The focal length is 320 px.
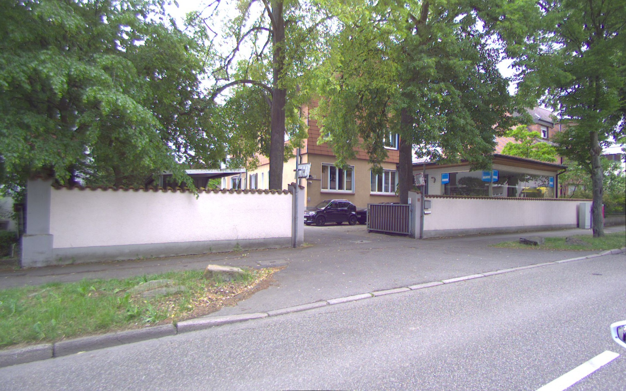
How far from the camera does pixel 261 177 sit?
28362 millimetres

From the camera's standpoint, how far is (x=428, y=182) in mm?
23478

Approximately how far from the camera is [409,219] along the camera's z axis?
13.3 m

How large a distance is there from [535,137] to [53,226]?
36.3 meters

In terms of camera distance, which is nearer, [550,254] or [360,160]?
[550,254]

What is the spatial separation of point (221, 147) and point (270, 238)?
629cm

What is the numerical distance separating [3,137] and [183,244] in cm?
423

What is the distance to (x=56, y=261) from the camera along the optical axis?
7261mm

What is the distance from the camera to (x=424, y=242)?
11.4 metres

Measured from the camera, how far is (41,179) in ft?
23.4

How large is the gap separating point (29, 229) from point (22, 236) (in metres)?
0.19

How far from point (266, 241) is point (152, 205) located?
331cm

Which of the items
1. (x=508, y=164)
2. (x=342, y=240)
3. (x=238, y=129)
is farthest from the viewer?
(x=508, y=164)

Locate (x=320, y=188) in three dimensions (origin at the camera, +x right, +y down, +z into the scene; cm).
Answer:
(33, -61, 2194)

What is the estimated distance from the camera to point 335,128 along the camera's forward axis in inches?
630

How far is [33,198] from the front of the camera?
7.07 meters

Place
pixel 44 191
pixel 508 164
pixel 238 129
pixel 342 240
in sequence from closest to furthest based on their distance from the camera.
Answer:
pixel 44 191 < pixel 342 240 < pixel 238 129 < pixel 508 164

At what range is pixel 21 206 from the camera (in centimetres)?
772

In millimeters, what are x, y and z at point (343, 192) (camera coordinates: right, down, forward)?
(2000, -368, 22793)

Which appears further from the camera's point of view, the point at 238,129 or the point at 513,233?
the point at 513,233

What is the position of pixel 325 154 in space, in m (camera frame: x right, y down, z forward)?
(0.66, -2.82, 21.95)

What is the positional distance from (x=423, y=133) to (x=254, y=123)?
6.61 metres

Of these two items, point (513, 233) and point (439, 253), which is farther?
point (513, 233)
